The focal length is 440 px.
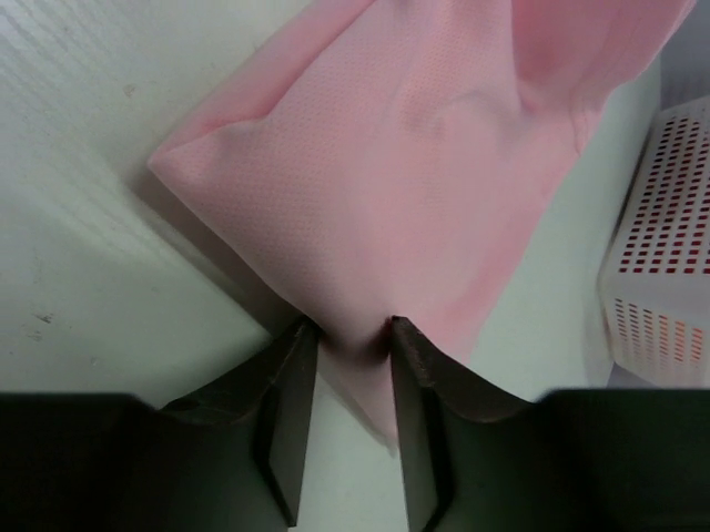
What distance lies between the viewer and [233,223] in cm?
10.4

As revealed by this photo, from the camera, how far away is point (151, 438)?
0.157 ft

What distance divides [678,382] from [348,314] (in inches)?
19.89

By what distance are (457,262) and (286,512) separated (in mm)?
127

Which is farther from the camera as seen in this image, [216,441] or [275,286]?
[275,286]

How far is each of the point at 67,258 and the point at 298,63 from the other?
0.248ft

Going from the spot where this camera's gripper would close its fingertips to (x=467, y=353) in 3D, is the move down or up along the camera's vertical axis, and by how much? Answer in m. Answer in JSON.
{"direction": "down", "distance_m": 0.027}

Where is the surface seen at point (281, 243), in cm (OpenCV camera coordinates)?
(-1.7, -0.5, 10.9)

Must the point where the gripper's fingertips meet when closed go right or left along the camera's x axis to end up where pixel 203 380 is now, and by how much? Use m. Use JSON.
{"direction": "left", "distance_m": 0.030}

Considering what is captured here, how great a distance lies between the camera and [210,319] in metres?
0.12

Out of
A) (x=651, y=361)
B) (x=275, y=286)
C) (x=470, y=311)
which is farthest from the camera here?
(x=651, y=361)

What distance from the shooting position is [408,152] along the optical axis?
0.15m

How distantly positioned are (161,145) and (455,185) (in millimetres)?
120

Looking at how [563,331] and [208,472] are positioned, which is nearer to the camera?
[208,472]

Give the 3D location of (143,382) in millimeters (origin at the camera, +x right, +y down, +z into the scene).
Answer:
(-53, 30, 111)

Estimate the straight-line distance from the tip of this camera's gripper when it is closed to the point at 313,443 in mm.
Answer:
50

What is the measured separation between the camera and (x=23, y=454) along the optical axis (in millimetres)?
35

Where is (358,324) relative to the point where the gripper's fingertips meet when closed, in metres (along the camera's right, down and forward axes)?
(0.002, -0.002, -0.013)

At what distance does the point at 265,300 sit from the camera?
0.14 meters

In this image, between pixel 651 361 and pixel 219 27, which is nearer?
pixel 219 27

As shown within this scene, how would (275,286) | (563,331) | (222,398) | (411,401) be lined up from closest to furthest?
(222,398)
(411,401)
(275,286)
(563,331)

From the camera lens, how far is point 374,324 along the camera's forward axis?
14.1cm

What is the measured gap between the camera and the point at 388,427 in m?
0.17

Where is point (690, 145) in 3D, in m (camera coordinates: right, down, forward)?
(0.367, -0.128, 0.467)

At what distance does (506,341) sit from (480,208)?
0.12m

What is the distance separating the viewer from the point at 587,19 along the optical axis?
16.1 cm

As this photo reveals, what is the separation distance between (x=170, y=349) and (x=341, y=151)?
6.9cm
